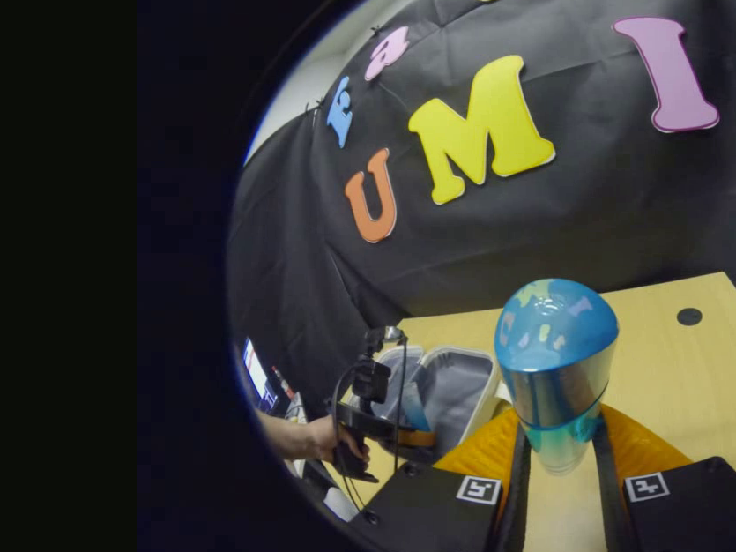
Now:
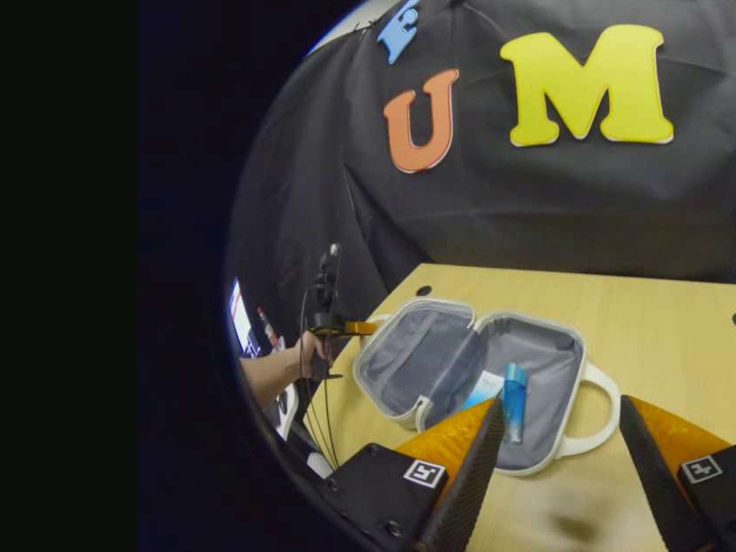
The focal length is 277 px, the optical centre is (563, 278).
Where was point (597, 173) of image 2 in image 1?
[501, 209]
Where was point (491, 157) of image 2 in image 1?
[425, 217]
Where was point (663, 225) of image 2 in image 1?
[580, 241]
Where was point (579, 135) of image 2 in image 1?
[479, 181]
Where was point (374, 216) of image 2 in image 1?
[357, 282]
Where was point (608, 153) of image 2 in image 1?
[506, 189]
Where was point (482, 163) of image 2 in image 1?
[420, 224]
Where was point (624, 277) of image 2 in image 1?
hidden
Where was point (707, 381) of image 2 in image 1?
[634, 391]
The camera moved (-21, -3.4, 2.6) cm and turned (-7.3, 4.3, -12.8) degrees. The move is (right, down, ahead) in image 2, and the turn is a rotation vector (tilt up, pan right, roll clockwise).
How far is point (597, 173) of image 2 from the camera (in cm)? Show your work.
Same point in image 1: (501, 209)
Lens distortion: too large to triangulate
Depth ≈ 57.4 cm
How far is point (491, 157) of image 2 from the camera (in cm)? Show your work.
Same point in image 1: (425, 217)
Lens distortion: too large to triangulate
Depth ≈ 61.6 cm
